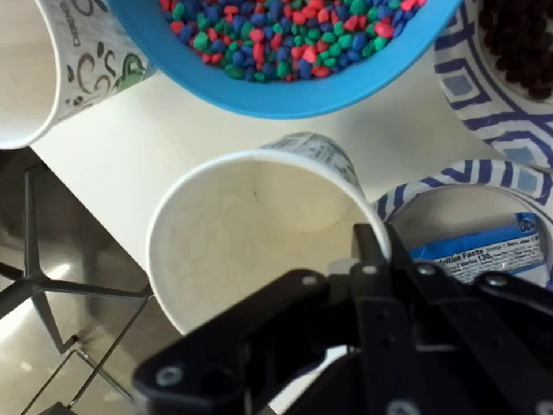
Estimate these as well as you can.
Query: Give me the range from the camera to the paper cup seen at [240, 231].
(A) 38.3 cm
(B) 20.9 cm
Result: B
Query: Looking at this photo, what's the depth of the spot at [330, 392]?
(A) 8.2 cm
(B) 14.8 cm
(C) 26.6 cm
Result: A
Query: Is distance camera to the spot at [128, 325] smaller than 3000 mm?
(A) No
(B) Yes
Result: B
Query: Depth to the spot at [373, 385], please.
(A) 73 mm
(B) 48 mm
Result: A
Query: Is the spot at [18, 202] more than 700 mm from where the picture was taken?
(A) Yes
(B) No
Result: A
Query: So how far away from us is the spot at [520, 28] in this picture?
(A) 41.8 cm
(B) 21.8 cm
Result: B
